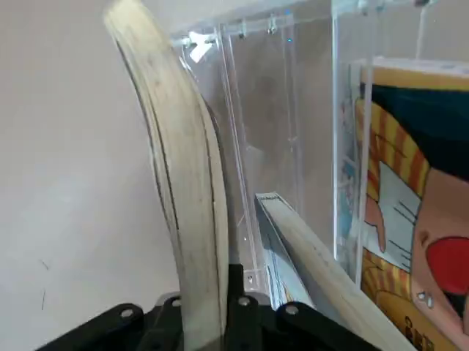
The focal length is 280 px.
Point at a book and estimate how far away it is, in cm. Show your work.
Location: (175, 183)
Edge pixels: (155, 178), (221, 162)
Size in the image = √((221 − 155)² + (178 − 162)²) = 68 px
Actual size ≈ 2.1 cm
Distance = focal length × actual size / size in the image = 280 × 2.1 / 68 = 8.6 cm
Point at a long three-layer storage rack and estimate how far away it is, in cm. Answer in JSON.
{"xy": [293, 94], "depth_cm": 29.9}
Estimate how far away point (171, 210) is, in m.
0.088
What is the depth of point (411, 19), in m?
0.269
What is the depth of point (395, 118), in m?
0.105
